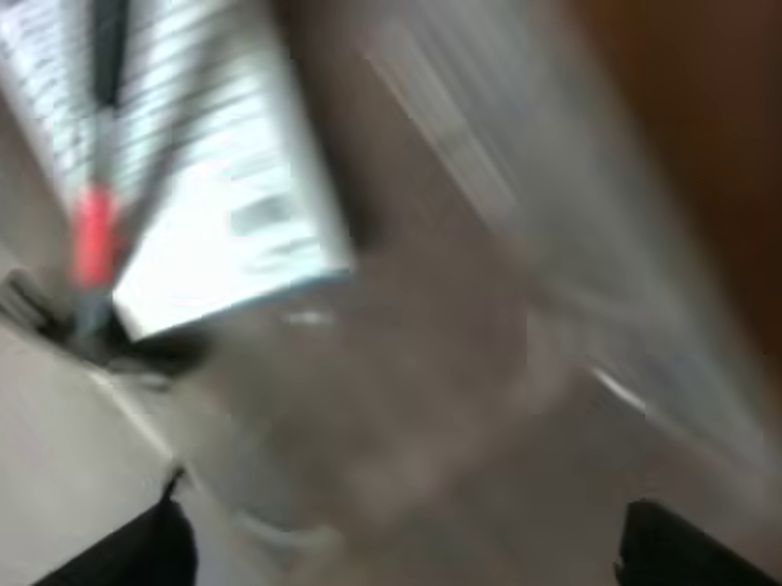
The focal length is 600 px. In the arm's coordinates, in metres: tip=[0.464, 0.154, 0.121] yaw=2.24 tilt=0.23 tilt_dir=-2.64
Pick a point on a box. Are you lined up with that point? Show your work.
Box: pixel (217, 204)
Spot straight below the gripper: (391, 351)
Error right in the image ~ -0.053 m
Error up in the image ~ 0.054 m
Image right, in the arm's axes = (cos(yaw), sin(yaw)) = (cos(2.24), sin(2.24)) = (-0.620, 0.784)
Image up, in the arm's axes = (-sin(yaw), cos(yaw)) = (-0.784, -0.620)
Move = error right * image right + error up * image up = -0.053 * (-0.620, 0.784) + 0.054 * (-0.784, -0.620) = (-0.009, -0.075) m
New position = tip + move = (0.464, 0.154) + (-0.009, -0.075) = (0.455, 0.079) m
Length of the move = sqrt((-0.009)**2 + (-0.075)**2) = 0.076 m
Lined up (within 0.02 m)? 0.076 >= 0.02, so no
